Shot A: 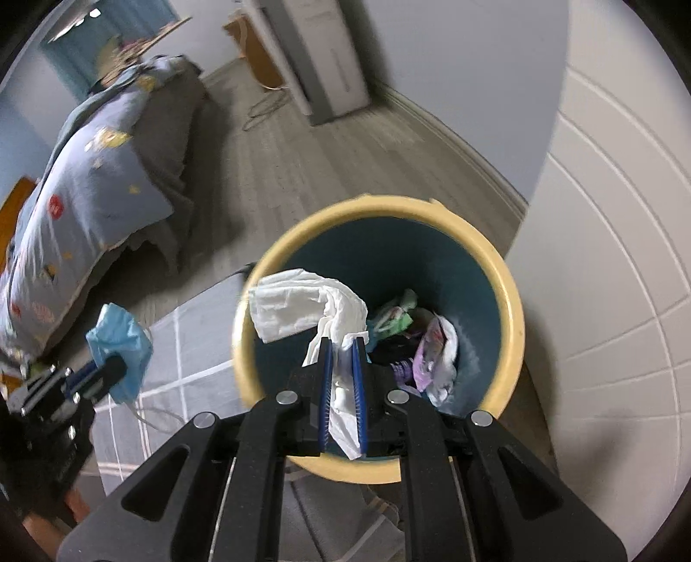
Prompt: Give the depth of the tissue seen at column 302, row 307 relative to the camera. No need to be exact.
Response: The tissue seen at column 302, row 307 is at a depth of 15 cm.

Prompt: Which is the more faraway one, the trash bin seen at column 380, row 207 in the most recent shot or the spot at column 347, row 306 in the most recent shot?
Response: For the trash bin seen at column 380, row 207 in the most recent shot versus the spot at column 347, row 306 in the most recent shot, the deeper object is the trash bin seen at column 380, row 207 in the most recent shot.

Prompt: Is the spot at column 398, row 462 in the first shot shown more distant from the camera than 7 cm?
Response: Yep

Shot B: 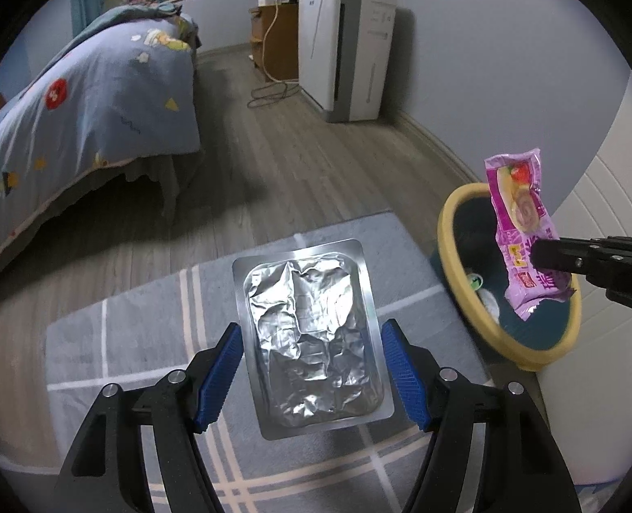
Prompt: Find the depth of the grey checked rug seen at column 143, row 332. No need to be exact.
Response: Measured from the camera, the grey checked rug seen at column 143, row 332 is 20 cm away.

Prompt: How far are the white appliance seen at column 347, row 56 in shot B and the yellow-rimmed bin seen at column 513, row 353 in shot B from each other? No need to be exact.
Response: The distance from the white appliance seen at column 347, row 56 in shot B to the yellow-rimmed bin seen at column 513, row 353 in shot B is 91 cm.

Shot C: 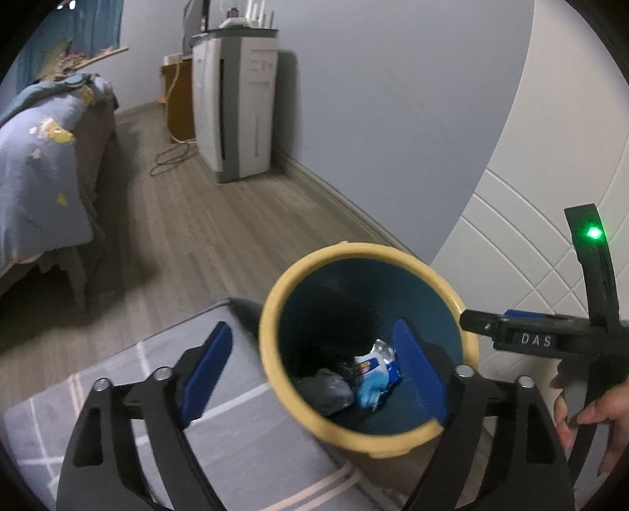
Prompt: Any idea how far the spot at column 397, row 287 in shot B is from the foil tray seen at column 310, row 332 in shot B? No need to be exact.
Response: The vector from the spot at column 397, row 287 in shot B to the foil tray seen at column 310, row 332 in shot B has a length of 15 cm.

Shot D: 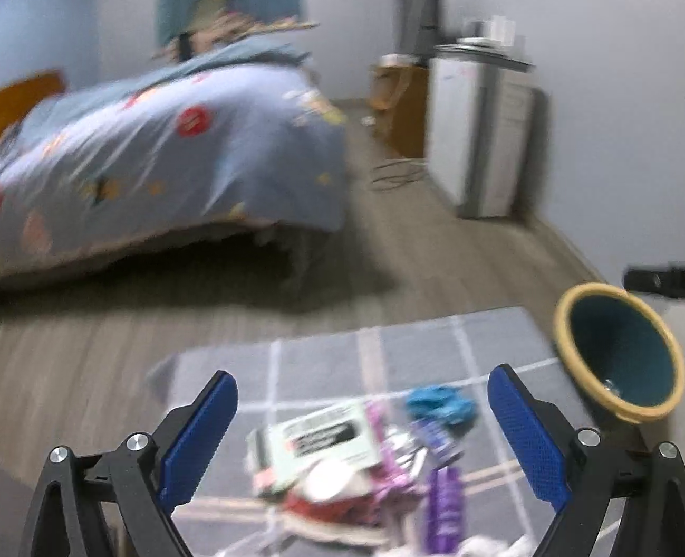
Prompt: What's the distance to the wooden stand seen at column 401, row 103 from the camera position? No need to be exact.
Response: Seen from the camera, the wooden stand seen at column 401, row 103 lies at a depth of 140 cm.

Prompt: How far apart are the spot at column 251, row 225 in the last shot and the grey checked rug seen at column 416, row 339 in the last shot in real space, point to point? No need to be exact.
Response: As the crow flies, the spot at column 251, row 225 in the last shot to the grey checked rug seen at column 416, row 339 in the last shot is 46 cm.

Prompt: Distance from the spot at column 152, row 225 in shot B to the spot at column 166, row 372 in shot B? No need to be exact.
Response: Going straight from the spot at column 166, row 372 in shot B to the spot at column 152, row 225 in shot B covers 52 cm.

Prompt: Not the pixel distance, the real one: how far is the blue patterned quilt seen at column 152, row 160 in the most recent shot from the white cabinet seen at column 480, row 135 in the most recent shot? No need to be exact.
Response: Straight-line distance, the blue patterned quilt seen at column 152, row 160 in the most recent shot to the white cabinet seen at column 480, row 135 in the most recent shot: 95 cm.

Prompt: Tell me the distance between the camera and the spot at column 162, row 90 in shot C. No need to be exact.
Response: The estimated depth of the spot at column 162, row 90 in shot C from the camera is 98 cm.

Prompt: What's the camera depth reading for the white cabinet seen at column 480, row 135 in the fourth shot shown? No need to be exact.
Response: In camera coordinates, the white cabinet seen at column 480, row 135 in the fourth shot shown has a depth of 91 cm.

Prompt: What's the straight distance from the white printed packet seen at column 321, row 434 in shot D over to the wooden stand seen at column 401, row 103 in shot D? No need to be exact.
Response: The wooden stand seen at column 401, row 103 in shot D lies at a distance from the white printed packet seen at column 321, row 434 in shot D of about 153 cm.

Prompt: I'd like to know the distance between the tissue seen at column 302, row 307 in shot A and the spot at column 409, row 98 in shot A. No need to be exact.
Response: The distance of the tissue seen at column 302, row 307 in shot A from the spot at column 409, row 98 in shot A is about 76 cm.

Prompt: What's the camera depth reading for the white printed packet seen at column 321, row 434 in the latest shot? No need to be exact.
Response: The distance from the camera to the white printed packet seen at column 321, row 434 in the latest shot is 28 cm.

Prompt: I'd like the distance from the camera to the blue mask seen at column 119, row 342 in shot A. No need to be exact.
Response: The distance from the camera to the blue mask seen at column 119, row 342 in shot A is 12 cm.

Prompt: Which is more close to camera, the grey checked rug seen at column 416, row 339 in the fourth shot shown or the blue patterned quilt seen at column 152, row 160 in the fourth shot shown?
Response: Looking at the grey checked rug seen at column 416, row 339 in the fourth shot shown and the blue patterned quilt seen at column 152, row 160 in the fourth shot shown, the camera sits closer to the grey checked rug.

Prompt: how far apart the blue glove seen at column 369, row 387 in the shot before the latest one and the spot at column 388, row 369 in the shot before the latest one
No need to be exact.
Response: The actual distance between the blue glove seen at column 369, row 387 in the shot before the latest one and the spot at column 388, row 369 in the shot before the latest one is close to 5 cm.

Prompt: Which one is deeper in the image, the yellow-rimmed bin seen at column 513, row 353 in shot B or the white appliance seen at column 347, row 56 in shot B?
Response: Of the white appliance seen at column 347, row 56 in shot B and the yellow-rimmed bin seen at column 513, row 353 in shot B, the one with the larger depth is the white appliance.

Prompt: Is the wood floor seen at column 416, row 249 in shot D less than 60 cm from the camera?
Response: Nope

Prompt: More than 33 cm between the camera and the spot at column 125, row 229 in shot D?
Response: Yep

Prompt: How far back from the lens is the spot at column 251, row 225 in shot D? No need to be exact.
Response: The z-distance from the camera to the spot at column 251, row 225 in shot D is 70 cm.

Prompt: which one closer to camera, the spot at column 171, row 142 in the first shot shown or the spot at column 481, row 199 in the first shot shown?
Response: Of the spot at column 171, row 142 in the first shot shown and the spot at column 481, row 199 in the first shot shown, the one in front from the camera's view is the spot at column 481, row 199 in the first shot shown.

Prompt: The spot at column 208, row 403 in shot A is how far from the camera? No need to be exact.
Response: From the lens, the spot at column 208, row 403 in shot A is about 26 cm away.

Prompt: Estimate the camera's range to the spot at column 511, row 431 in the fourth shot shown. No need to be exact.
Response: The image puts the spot at column 511, row 431 in the fourth shot shown at a depth of 9 cm.

